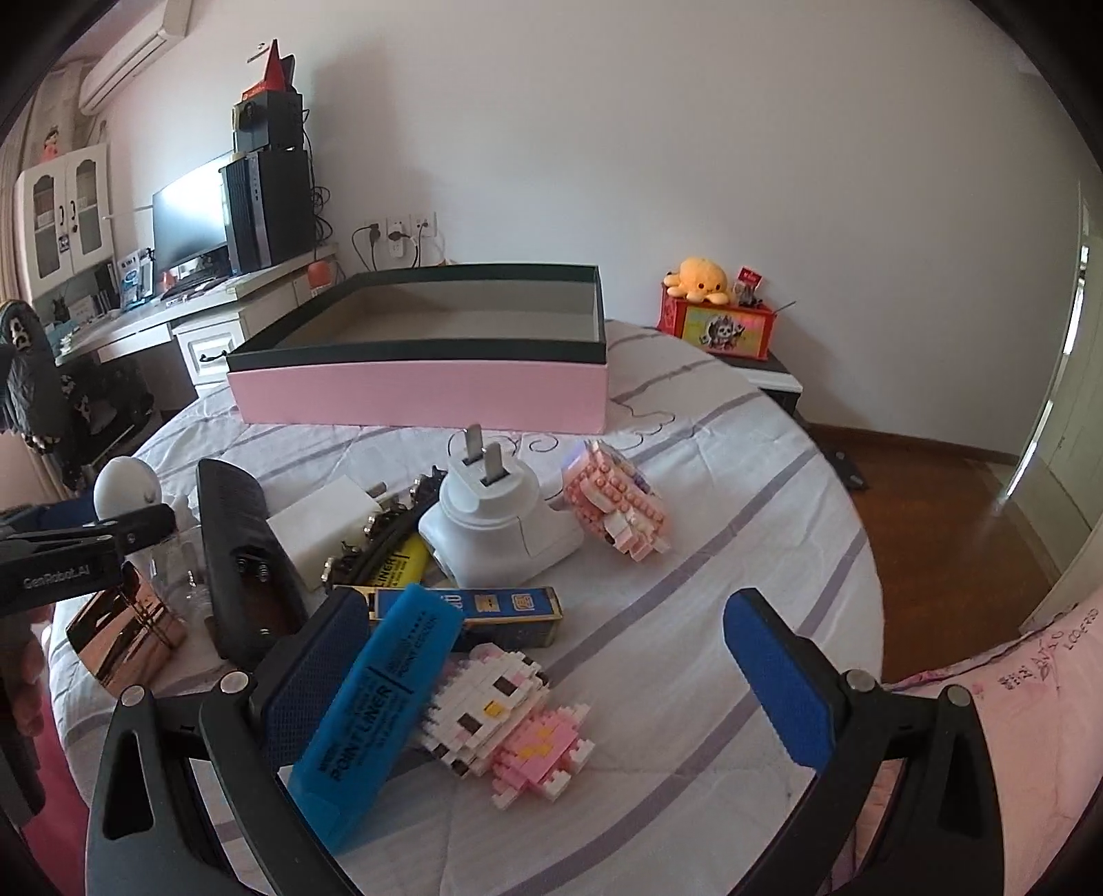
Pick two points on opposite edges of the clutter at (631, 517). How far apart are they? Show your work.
Real span: about 5.6 cm
Edge pixels: (569, 458), (666, 550)
Span in the image = sqrt((666 - 569)^2 + (550 - 458)^2) = 134 px
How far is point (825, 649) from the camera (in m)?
0.13
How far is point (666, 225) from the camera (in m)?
1.12
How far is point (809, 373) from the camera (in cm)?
136.1
